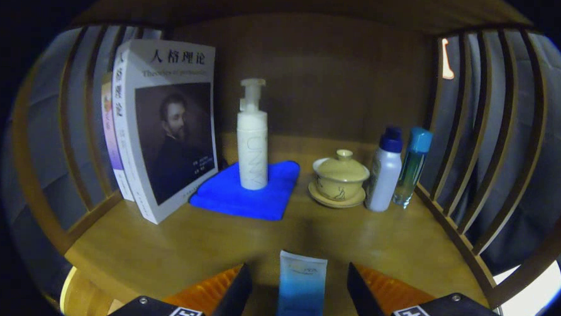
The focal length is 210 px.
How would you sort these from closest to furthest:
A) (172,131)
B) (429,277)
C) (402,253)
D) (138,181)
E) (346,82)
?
(429,277)
(402,253)
(138,181)
(172,131)
(346,82)

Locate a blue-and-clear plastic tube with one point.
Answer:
[300,302]

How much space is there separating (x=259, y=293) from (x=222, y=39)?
17.85 inches

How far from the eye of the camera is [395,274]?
15.5 cm

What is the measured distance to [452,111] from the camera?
0.236 m

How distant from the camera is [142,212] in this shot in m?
0.236

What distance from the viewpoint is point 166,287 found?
0.136m

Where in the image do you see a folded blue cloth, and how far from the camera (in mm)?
(245, 195), 278 mm

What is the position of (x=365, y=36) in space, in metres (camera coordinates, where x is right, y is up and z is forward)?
(0.143, 0.262, 0.288)

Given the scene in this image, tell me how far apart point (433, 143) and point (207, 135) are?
395 millimetres

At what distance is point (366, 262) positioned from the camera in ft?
0.585

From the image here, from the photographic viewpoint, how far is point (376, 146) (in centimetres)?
36.6

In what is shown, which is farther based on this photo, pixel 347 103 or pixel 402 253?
pixel 347 103

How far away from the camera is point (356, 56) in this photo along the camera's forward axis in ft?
1.011

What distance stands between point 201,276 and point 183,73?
284 millimetres

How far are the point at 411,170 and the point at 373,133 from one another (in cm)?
11.9

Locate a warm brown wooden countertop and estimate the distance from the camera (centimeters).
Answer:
(166, 248), 19.0 centimeters

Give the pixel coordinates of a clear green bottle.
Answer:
(413, 167)

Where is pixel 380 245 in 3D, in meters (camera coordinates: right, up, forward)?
(0.118, -0.117, 0.201)

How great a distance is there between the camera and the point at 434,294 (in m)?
0.113
